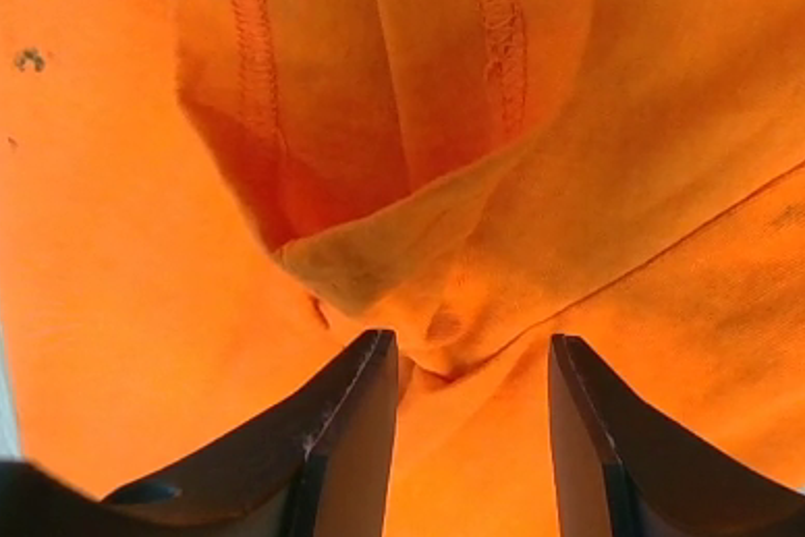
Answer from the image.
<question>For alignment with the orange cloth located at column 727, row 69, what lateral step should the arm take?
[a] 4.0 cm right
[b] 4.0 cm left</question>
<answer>[a]</answer>
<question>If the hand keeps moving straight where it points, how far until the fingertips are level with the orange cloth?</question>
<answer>2.1 cm</answer>
